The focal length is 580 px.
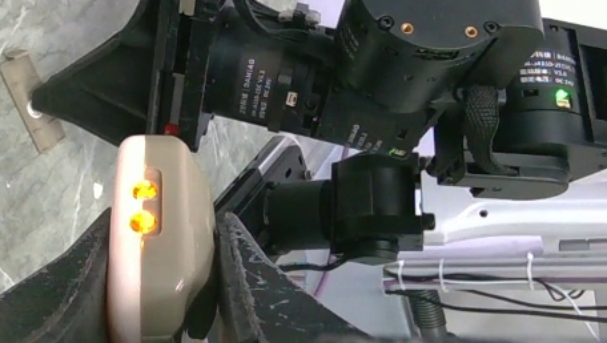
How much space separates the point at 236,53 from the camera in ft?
0.870

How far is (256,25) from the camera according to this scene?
0.863 ft

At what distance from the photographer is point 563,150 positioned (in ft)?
0.890

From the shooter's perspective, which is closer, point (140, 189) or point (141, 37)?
point (140, 189)

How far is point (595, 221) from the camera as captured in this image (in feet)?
1.425

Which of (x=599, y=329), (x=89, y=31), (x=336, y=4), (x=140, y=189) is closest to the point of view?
(x=140, y=189)

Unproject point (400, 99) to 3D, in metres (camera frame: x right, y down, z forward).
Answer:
(0.037, -0.029, 0.241)

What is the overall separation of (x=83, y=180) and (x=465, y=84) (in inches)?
8.98

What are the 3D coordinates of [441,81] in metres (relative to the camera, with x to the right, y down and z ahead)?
(0.050, -0.034, 0.229)

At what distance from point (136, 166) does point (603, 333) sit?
83.0cm

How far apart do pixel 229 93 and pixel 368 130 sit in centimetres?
6.8

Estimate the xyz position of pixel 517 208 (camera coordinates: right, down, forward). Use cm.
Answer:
(14.9, 2.6, 44.6)

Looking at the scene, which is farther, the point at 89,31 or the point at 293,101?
the point at 89,31

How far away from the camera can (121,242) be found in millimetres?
104

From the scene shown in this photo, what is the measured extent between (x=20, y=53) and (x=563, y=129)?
0.920 ft

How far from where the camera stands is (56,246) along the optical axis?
31.9cm

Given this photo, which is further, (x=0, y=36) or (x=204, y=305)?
(x=0, y=36)

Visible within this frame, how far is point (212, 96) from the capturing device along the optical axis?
276mm

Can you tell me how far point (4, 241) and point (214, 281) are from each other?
0.223 m

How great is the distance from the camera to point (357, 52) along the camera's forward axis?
0.225m

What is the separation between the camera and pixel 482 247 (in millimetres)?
803

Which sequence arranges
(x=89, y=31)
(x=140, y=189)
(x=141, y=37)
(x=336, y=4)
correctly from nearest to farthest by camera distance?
(x=140, y=189)
(x=141, y=37)
(x=89, y=31)
(x=336, y=4)

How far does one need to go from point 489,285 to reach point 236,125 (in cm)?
45.0
